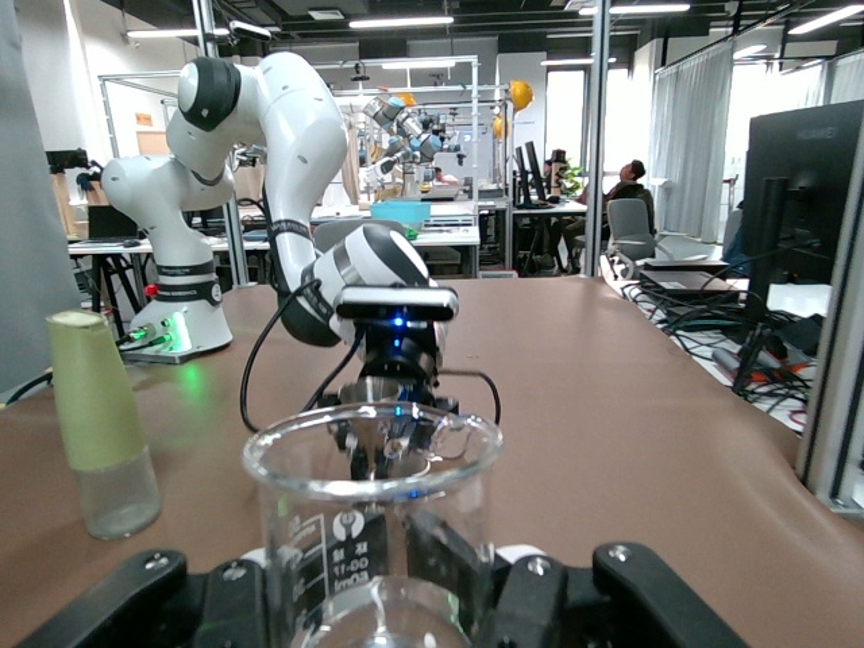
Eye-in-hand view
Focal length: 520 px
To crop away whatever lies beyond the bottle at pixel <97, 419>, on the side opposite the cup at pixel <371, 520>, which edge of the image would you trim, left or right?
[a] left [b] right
[a] left
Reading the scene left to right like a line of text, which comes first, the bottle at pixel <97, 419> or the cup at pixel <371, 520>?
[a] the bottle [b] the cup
[a] the bottle
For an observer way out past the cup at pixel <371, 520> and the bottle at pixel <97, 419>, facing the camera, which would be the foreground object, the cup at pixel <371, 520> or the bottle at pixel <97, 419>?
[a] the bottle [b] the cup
[a] the bottle
